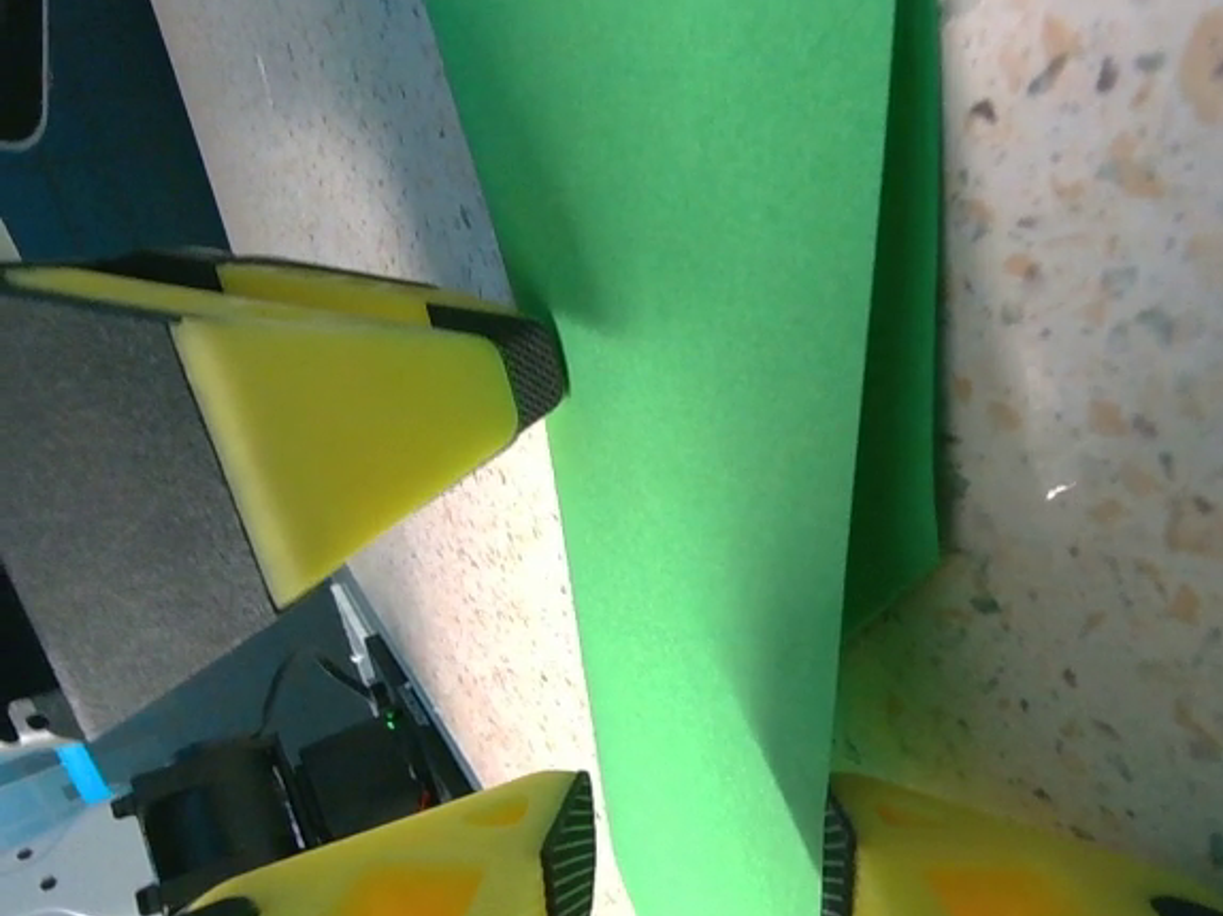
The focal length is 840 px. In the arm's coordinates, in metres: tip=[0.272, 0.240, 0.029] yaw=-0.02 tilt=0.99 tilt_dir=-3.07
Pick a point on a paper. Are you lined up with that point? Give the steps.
Paper: pixel (704, 407)
Spot straight below the gripper: (825, 738)
Gap right in the picture ≈ -0.028 m
Gap up in the picture ≈ 0.034 m
Picture right, in the arm's axes = (cos(yaw), sin(yaw)) = (cos(-0.02), sin(-0.02)) = (1.000, -0.020)
Picture up, in the arm's axes = (-sin(yaw), cos(yaw)) = (0.020, 1.000)
Move = gap right × picture right + gap up × picture up = -0.028 × (1.000, -0.020) + 0.034 × (0.020, 1.000) = (-0.027, 0.035) m
Target = tip + move = (0.272, 0.240) + (-0.027, 0.035) = (0.245, 0.275) m
Length of the move = √((-0.027)² + 0.035²) = 0.044 m
Lined up (within 0.02 m)? 0.044 ≥ 0.02, so no
